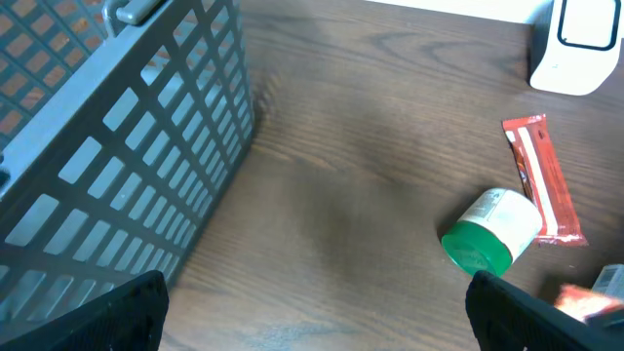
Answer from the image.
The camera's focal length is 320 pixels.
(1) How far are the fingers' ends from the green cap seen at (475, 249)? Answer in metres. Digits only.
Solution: 0.271
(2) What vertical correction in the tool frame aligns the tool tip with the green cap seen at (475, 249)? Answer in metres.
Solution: 0.130 down
